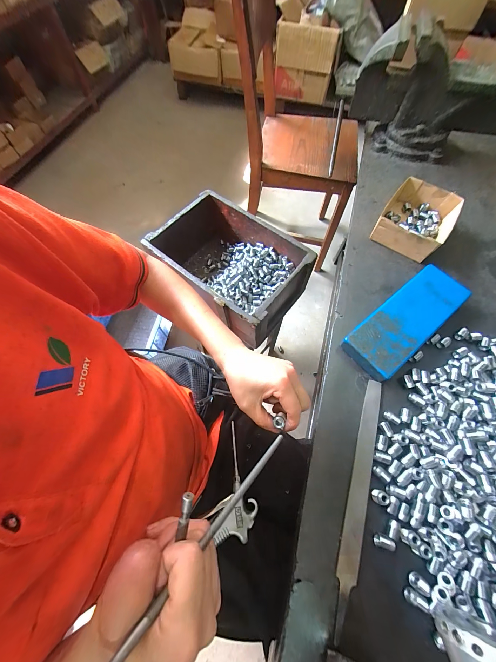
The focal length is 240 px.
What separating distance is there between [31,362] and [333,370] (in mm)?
379

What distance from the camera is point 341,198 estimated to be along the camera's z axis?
34.92 inches

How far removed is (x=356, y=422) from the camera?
36.3cm

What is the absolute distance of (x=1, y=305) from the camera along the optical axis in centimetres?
16.1

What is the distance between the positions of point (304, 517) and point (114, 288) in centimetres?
37.1

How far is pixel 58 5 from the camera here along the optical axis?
1.321 m

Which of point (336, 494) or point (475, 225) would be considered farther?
point (475, 225)

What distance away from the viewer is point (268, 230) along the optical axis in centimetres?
61.0

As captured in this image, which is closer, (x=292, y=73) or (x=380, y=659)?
(x=380, y=659)

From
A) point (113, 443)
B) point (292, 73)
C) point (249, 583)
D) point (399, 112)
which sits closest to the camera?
point (113, 443)

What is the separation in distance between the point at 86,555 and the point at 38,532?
69 mm

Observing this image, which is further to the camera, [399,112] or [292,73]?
[292,73]

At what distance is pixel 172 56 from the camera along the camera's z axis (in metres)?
1.893

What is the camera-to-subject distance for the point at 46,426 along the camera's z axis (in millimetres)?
174

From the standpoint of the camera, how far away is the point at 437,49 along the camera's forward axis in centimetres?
50.1

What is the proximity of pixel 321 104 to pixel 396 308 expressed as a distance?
7.045 ft

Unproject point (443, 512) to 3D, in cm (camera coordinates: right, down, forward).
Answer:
(23.7, 22.0, 29.6)

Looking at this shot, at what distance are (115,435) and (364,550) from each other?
1.077ft

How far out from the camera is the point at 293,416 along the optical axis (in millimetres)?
274

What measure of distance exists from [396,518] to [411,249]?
452 millimetres

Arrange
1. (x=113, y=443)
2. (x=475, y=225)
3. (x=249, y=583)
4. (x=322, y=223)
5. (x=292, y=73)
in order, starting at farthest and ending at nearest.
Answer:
(x=292, y=73) → (x=322, y=223) → (x=475, y=225) → (x=249, y=583) → (x=113, y=443)

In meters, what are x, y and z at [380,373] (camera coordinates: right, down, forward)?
(0.201, 0.064, 0.368)

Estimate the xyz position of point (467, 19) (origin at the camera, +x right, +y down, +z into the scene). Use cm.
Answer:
(53.8, -76.5, 59.9)
